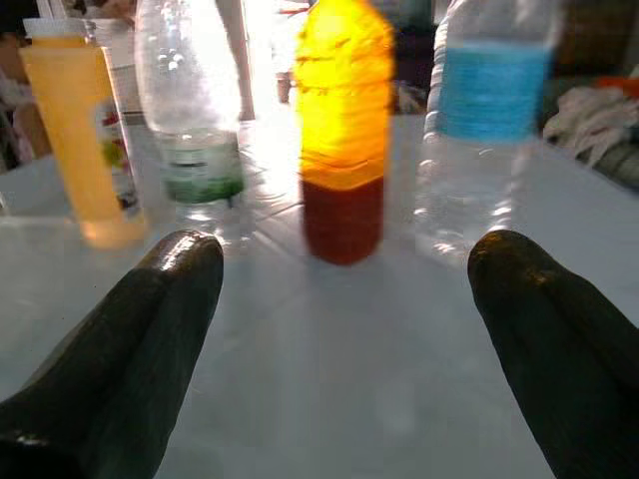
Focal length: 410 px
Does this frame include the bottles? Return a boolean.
True
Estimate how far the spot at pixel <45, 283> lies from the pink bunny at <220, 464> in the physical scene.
There isn't a pink bunny in this view.
